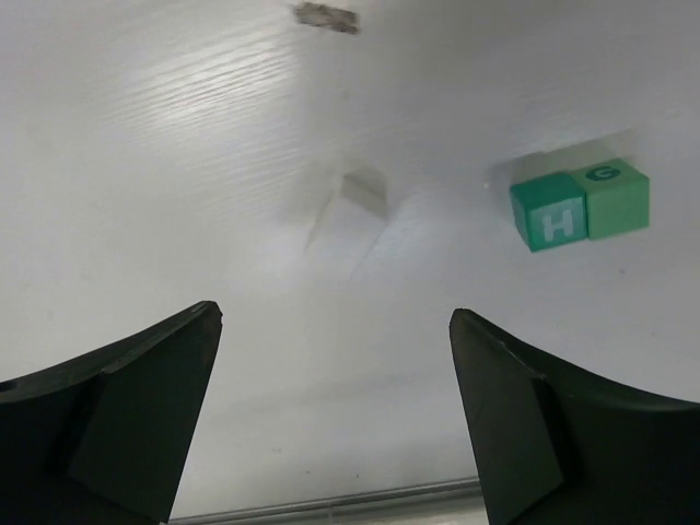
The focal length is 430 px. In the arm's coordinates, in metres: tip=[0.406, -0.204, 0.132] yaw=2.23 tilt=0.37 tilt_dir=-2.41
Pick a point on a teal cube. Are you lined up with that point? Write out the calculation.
Teal cube: pixel (550, 201)
Going straight down, the gripper lands at: (345, 203)
Offset right in the picture ≈ 0.099 m
Offset up in the picture ≈ 0.015 m
Picture right, in the arm's axes = (cos(yaw), sin(yaw)) = (cos(2.23), sin(2.23)) = (-0.612, 0.790)
Picture up, in the arm's axes = (-sin(yaw), cos(yaw)) = (-0.790, -0.612)
Move = offset right * picture right + offset up * picture up = 0.099 * (-0.612, 0.790) + 0.015 * (-0.790, -0.612) = (-0.072, 0.069) m
Goal = tip + move = (0.406, -0.204) + (-0.072, 0.069) = (0.334, -0.135) m
Distance to move = sqrt((-0.072)^2 + 0.069^2) = 0.100 m
Lined up (within 0.02 m)? 0.100 >= 0.02, so no
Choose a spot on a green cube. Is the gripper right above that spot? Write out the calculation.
Green cube: pixel (616, 188)
Going straight down, the gripper lands at: (345, 203)
Offset right in the picture ≈ 0.127 m
Offset up in the picture ≈ 0.023 m
Picture right, in the arm's axes = (cos(yaw), sin(yaw)) = (cos(2.23), sin(2.23)) = (-0.612, 0.790)
Picture up, in the arm's axes = (-sin(yaw), cos(yaw)) = (-0.790, -0.612)
Move = offset right * picture right + offset up * picture up = 0.127 * (-0.612, 0.790) + 0.023 * (-0.790, -0.612) = (-0.096, 0.086) m
Goal = tip + move = (0.406, -0.204) + (-0.096, 0.086) = (0.310, -0.118) m
Distance to move = sqrt((-0.096)^2 + 0.086^2) = 0.129 m
Lined up (within 0.02 m)? 0.129 >= 0.02, so no
